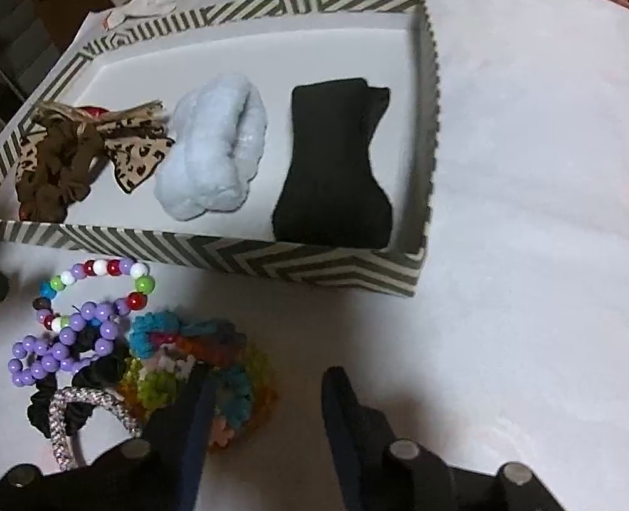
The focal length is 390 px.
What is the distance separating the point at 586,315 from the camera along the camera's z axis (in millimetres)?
141

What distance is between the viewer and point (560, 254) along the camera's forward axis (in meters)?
0.157

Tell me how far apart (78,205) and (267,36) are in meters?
0.203

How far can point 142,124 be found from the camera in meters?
0.218

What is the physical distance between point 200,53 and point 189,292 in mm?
229

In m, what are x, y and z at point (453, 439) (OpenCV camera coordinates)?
(0.055, 0.068, 0.128)

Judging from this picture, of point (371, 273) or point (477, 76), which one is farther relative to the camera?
point (477, 76)

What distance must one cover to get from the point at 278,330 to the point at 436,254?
0.078m

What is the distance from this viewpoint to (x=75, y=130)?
22.4 centimetres

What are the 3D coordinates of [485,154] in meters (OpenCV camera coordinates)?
(0.095, -0.056, 0.192)

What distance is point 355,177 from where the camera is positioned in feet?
0.509

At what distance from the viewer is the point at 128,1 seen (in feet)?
1.498

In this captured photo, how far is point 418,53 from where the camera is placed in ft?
0.777

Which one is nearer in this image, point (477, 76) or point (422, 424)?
point (422, 424)

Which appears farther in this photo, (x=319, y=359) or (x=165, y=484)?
(x=319, y=359)

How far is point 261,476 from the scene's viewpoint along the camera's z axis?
0.132m

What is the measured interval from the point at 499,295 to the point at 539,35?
0.253m
